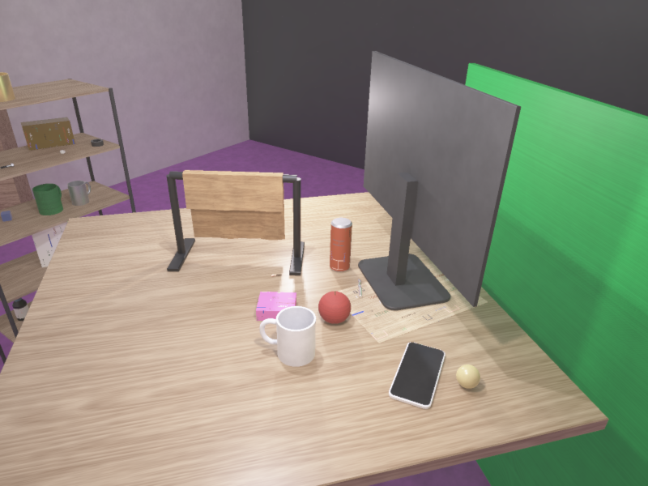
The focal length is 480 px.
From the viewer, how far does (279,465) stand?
737 millimetres

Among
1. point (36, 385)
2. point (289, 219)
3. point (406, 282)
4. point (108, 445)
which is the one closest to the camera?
point (108, 445)

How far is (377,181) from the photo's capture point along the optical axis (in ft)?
4.138

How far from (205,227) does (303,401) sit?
58.3 centimetres

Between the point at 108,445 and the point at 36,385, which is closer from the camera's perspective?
the point at 108,445

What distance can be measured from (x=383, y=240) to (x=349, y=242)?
21.9 cm

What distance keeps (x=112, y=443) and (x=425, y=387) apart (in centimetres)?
54.0

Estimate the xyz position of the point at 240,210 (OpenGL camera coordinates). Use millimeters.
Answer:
(-207, 82, -1187)

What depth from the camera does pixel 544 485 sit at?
141.1 centimetres

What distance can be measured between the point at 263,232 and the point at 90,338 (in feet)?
1.570

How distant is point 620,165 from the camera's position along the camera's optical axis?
103.8 centimetres

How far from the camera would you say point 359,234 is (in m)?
1.402

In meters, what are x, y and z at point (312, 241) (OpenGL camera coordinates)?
(-0.034, 0.003, -1.358)

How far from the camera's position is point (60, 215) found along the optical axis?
1.941 meters

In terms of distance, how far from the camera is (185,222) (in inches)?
56.95

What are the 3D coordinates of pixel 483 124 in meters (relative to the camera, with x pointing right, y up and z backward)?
(0.261, 0.195, -0.781)

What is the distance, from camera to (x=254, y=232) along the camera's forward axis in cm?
125.4

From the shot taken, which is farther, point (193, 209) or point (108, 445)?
point (193, 209)

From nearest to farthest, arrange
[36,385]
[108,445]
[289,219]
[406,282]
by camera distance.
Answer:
[108,445] → [36,385] → [406,282] → [289,219]

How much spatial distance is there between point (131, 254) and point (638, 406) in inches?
50.38

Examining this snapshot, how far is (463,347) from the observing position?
981 millimetres

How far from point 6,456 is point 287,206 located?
1.011m

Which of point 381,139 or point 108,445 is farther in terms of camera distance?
point 381,139
